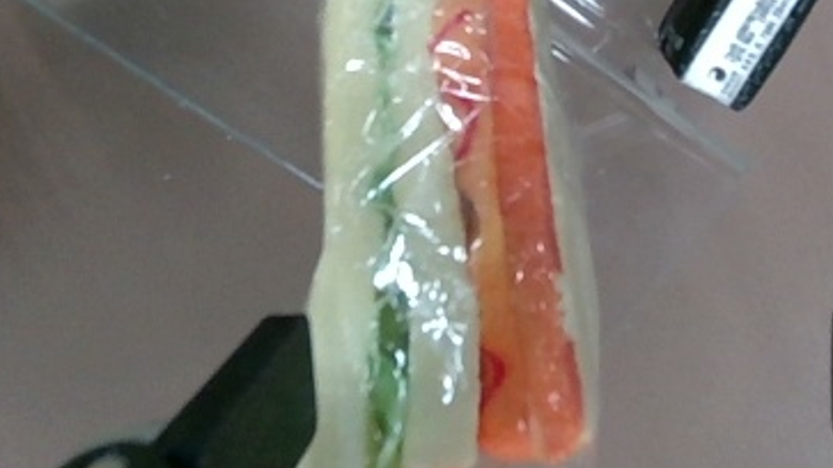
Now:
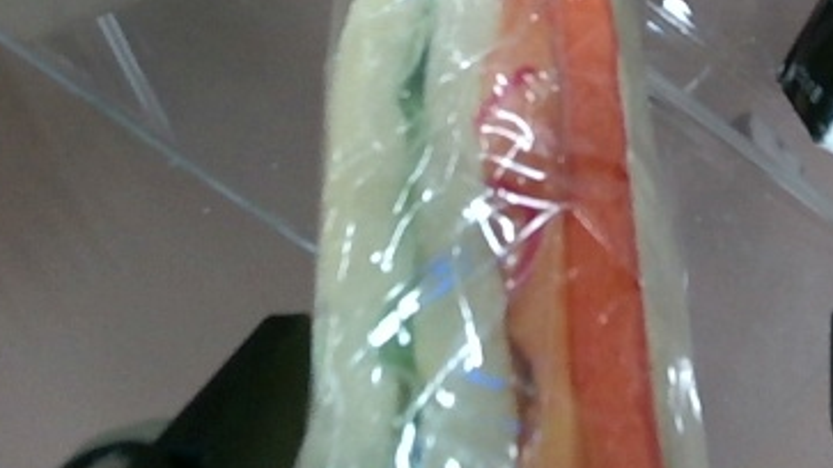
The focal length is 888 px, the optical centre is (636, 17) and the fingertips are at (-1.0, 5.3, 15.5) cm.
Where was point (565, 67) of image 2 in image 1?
[492, 11]
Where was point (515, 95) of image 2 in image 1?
[457, 29]
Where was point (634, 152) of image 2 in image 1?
[540, 67]
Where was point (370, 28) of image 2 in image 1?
out of view
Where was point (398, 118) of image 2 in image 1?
[373, 49]
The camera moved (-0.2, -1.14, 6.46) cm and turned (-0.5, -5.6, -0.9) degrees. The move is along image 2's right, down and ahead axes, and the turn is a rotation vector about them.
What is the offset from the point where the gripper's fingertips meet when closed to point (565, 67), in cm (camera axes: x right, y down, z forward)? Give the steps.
Match in image 1: (492, 11)
Lens distortion: small
Corrected for the turn = (492, 11) rotated by (0.5, 5.6, 0.9) degrees = (580, 2)
Disparity in y = 2 - 67 = -65 px
Pixels from centre = 2 - 17 = -15 px
Depth = (focal length * move down - pixels from centre * move ahead) / disparity = (888 * (-1.14) - (-15) * 6.46) / (-65) = (-1012.32 - (-96.9)) / (-65) = -915.42 / (-65) = 14.1 cm
Right of the camera = (x - centre x) * depth / focal length = (565 - 636) * 14.1 / 888 = -1.1 cm
Down from the camera = (y - centre y) * depth / focal length = (67 - 17) * 14.1 / 888 = 0.8 cm
Offset = (right, down, depth) - fingertips = (-1.1, 0.8, 14.1) - (-1.0, 5.3, 15.5) = (-0.1, -4.5, -1.4) cm
Between the fingers? no
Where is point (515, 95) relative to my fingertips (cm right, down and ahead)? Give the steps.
Match in image 1: (457, 29)
Lens distortion: small
Corrected for the turn = (457, 29) rotated by (0.5, 5.6, 0.9) degrees = (546, 19)
Disparity in y = 19 - 95 = -76 px
Pixels from centre = 19 - 17 = 2 px
Depth = (focal length * move down - pixels from centre * move ahead) / disparity = (888 * (-1.14) - 2 * 6.46) / (-76) = (-1012.32 - 12.92) / (-76) = -1025.24 / (-76) = 13.5 cm
Right of the camera = (x - centre x) * depth / focal length = (515 - 636) * 13.5 / 888 = -1.8 cm
Down from the camera = (y - centre y) * depth / focal length = (95 - 17) * 13.5 / 888 = 1.2 cm
Offset = (right, down, depth) - fingertips = (-1.8, 1.2, 13.5) - (-1.0, 5.3, 15.5) = (-0.8, -4.1, -2.0) cm
Between the fingers? no
